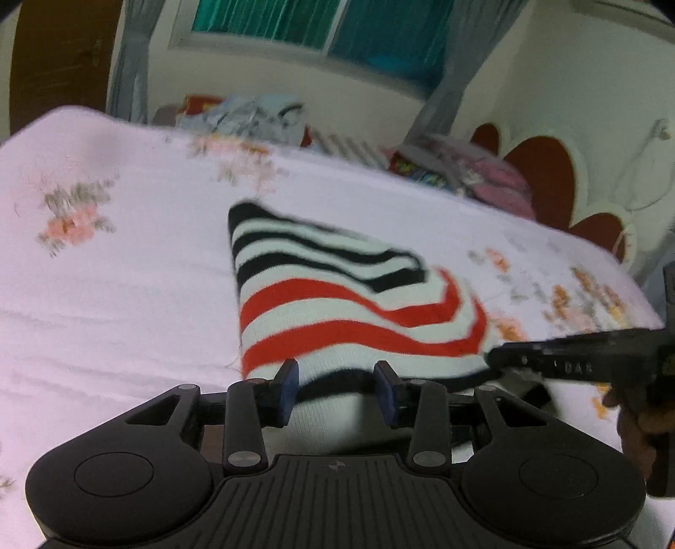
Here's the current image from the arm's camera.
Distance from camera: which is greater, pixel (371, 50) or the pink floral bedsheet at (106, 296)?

From the camera's viewpoint, the farther of pixel (371, 50) and the pink floral bedsheet at (106, 296) is pixel (371, 50).

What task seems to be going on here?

Handling or folding a cloth

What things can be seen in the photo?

A striped cloth on a floral bedsheet, black grippers, a hand, a window, curtains, a door, a headboard and some piled fabrics.

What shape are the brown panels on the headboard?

Rounded, like petals

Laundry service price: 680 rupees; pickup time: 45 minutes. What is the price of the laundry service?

680 rupees

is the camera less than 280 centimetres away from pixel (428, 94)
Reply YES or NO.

YES

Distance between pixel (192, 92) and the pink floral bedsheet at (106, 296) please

distance from pixel (192, 92) to the pink floral bedsheet at (106, 296) is roughly 168 centimetres

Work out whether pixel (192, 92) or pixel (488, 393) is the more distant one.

Ranking pixel (192, 92) and pixel (488, 393) by depth, the farther comes out as pixel (192, 92).

